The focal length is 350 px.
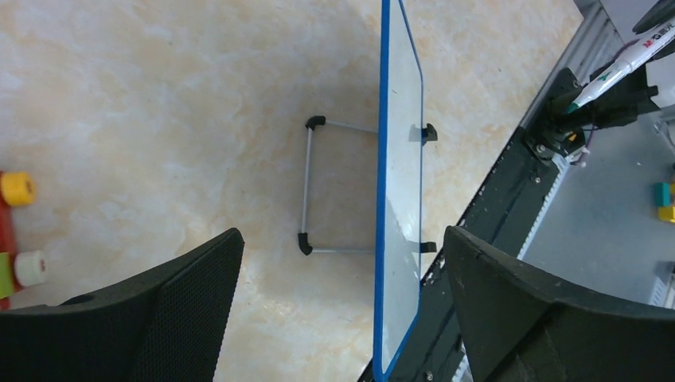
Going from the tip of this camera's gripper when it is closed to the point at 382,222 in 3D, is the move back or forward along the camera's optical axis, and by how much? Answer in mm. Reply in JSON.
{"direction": "forward", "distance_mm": 81}

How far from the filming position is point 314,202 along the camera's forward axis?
0.394 meters

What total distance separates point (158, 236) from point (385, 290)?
22.3 centimetres

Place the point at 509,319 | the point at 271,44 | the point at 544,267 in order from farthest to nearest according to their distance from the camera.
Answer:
the point at 544,267 → the point at 271,44 → the point at 509,319

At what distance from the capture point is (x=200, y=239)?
0.339 m

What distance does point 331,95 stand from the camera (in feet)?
1.365

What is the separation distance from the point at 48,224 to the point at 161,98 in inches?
5.77

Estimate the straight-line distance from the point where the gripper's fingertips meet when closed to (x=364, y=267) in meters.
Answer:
0.276

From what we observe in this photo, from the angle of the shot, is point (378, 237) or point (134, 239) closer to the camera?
point (378, 237)

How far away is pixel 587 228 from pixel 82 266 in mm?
736

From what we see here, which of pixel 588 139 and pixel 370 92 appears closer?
pixel 370 92

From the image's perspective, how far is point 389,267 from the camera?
24.6 centimetres

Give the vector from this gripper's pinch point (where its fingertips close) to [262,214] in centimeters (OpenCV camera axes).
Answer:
(-8.6, 0.6, 21.8)

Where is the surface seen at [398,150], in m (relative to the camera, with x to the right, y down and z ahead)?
(0.045, -0.033, 0.278)

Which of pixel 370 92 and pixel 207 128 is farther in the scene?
pixel 370 92

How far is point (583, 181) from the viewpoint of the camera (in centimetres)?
62.0

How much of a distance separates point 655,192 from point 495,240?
49.6 cm

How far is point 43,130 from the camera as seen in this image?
29.2cm

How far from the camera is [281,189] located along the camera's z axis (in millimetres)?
379

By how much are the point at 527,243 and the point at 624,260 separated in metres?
0.280

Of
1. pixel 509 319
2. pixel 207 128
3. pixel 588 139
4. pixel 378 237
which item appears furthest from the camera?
pixel 588 139

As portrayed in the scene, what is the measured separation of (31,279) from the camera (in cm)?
26.3

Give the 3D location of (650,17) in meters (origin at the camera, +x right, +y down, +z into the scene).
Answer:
(0.157, -0.089, 0.174)

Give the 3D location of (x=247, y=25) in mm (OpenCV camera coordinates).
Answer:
(-105, -184, 378)

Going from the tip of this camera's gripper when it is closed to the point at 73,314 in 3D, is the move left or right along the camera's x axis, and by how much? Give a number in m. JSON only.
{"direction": "left", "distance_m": 0.044}

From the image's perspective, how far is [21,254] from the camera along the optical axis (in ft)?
0.867

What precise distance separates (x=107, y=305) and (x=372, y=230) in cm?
36.9
